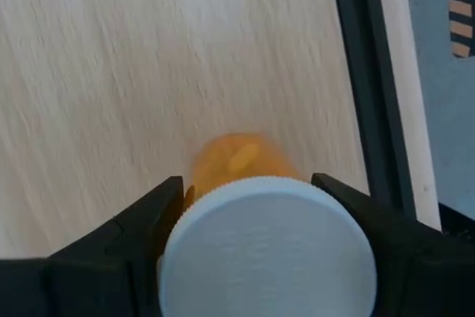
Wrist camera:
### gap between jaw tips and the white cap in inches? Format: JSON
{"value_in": 1.6}

